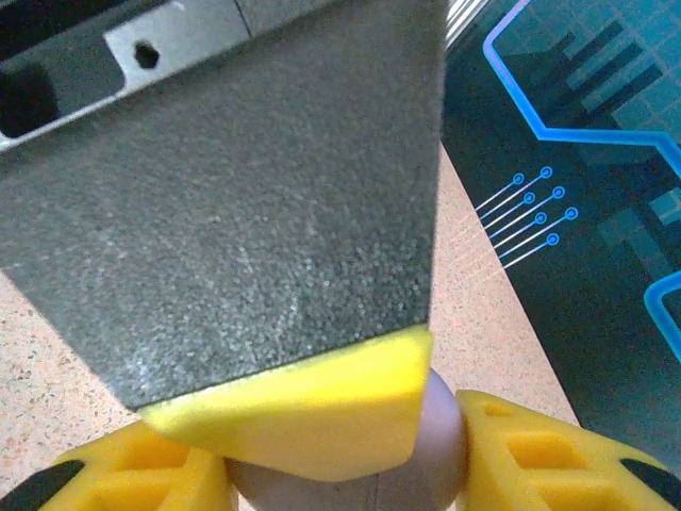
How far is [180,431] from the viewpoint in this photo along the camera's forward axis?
5.5 cm

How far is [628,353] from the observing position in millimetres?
517

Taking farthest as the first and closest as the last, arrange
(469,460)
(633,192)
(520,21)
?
(520,21), (633,192), (469,460)

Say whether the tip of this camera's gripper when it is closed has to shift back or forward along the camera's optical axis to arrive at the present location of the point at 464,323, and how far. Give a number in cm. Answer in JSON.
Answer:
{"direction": "forward", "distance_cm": 42.6}

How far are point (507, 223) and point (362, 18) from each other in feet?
2.19

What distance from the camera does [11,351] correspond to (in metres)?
0.25

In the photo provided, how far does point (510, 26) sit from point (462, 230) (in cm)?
35.1

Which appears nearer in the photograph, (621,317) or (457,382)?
(457,382)

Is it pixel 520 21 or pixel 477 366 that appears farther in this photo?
pixel 520 21

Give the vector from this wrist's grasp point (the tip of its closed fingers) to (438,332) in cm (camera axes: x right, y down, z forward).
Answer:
(11.0, 4.9, 38.8)

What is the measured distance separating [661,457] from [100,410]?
58.9 centimetres

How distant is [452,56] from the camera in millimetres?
761

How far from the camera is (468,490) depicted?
0.07 m

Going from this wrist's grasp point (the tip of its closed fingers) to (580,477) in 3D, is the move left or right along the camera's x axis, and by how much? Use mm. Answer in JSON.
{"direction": "right", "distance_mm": 32}

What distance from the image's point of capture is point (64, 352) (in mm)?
262

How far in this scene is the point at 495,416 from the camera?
0.08 metres

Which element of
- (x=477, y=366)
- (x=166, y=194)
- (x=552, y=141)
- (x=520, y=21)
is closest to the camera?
(x=166, y=194)

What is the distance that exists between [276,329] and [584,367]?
62.0 centimetres

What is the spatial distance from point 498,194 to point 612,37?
0.823 ft

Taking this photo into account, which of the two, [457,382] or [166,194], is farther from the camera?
[457,382]

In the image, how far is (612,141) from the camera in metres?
0.55

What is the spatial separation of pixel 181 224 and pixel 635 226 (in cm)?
61.4

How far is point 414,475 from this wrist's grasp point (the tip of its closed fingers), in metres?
0.03

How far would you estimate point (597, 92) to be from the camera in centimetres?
56.4

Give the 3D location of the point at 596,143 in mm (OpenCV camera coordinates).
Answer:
(346, -158, 561)

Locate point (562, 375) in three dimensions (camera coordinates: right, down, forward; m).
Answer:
(0.307, 0.161, 0.576)

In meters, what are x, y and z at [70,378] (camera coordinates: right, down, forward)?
(-0.169, 0.074, 0.256)
